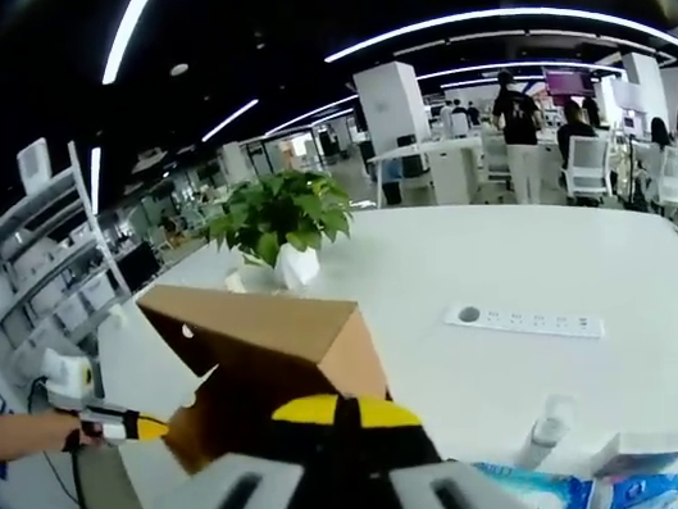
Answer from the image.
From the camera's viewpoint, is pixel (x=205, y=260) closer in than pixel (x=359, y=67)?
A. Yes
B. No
A
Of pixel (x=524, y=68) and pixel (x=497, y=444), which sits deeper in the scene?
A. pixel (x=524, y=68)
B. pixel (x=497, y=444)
A
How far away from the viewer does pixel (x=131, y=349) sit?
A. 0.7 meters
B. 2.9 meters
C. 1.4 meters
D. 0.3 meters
A
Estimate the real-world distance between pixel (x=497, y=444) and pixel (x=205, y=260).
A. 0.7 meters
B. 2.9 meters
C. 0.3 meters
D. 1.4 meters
D
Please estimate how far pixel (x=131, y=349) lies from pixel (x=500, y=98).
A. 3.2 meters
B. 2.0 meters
A
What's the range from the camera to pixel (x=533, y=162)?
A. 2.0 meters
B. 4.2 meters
A
